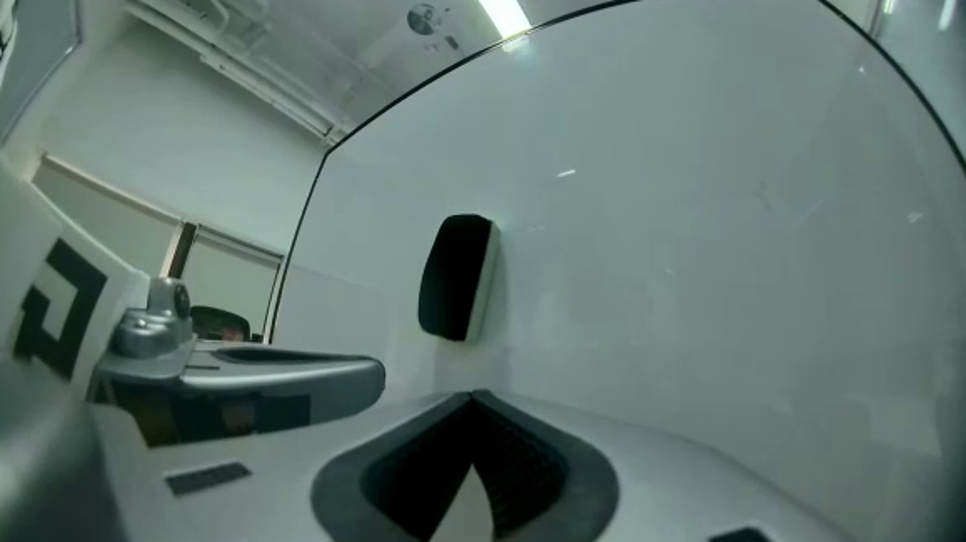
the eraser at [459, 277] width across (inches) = 2.5
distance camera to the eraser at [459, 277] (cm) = 21.5
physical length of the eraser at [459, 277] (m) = 0.111
